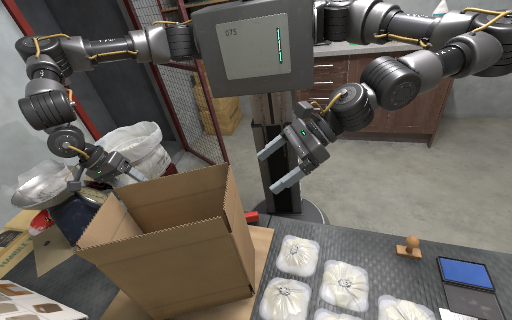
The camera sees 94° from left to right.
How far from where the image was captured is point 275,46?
0.72m

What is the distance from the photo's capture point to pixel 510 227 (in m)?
1.46

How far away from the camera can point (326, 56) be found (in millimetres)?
1946

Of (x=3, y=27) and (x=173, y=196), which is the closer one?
(x=173, y=196)

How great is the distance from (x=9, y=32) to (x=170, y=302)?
5.165 feet

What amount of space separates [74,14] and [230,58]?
8.357 ft

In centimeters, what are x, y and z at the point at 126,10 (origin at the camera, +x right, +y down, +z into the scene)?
(-106.7, -123.2, 195.8)

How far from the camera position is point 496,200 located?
1.62 metres

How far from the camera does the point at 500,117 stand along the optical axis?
2326mm

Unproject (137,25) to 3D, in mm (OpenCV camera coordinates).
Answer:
(-959, -1089, 1924)

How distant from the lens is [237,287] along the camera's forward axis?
62.6 centimetres

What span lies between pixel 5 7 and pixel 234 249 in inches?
66.67

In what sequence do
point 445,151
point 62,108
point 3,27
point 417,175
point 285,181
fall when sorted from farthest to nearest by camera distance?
point 445,151, point 417,175, point 3,27, point 62,108, point 285,181

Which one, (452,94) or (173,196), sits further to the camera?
(452,94)

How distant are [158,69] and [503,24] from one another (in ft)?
7.27

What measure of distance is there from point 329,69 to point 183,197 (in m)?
1.82

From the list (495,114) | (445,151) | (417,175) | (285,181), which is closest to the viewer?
(285,181)

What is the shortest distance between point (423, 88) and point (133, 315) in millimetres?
905

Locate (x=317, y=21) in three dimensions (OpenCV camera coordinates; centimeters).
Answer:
(17.9, -40.4, 69.3)

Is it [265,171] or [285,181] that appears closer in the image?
[285,181]

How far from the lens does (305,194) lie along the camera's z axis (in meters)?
1.94

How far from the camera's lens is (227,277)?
589mm

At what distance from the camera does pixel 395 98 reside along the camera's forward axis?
0.42 meters
